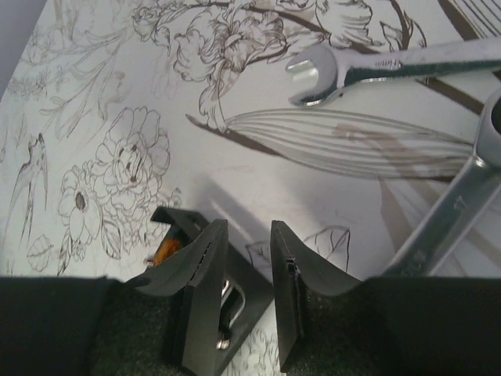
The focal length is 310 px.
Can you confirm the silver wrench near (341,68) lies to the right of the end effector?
Yes.
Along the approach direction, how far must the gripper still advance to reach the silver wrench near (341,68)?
That'd be 8.3cm.
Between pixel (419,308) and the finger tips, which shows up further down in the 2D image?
In the 2D image, pixel (419,308) appears further down.
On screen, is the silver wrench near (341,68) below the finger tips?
No.
